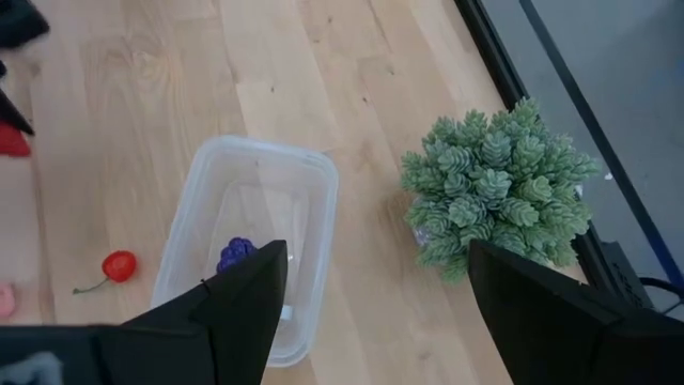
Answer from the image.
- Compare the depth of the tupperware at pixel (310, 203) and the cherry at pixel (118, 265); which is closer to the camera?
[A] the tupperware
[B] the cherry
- [B]
